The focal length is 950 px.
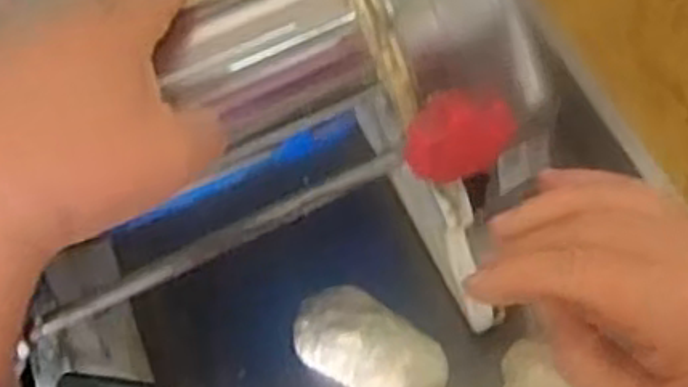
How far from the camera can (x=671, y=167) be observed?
0.608m

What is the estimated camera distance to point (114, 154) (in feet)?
1.062

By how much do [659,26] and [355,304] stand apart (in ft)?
0.962

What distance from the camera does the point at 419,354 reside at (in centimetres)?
63.2

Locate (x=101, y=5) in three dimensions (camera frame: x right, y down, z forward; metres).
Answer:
(-0.087, -0.069, 0.359)

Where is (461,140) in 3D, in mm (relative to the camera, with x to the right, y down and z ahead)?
(45, -20, 361)

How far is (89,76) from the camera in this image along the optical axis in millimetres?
324

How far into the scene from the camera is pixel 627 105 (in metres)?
0.642

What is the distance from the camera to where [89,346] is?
0.566 m

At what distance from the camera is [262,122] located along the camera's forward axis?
43.4 cm

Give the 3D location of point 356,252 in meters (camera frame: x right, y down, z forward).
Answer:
(0.014, 0.053, 0.879)

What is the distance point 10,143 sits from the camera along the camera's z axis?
300mm

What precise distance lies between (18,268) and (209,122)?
8.7cm

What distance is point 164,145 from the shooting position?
1.103 ft
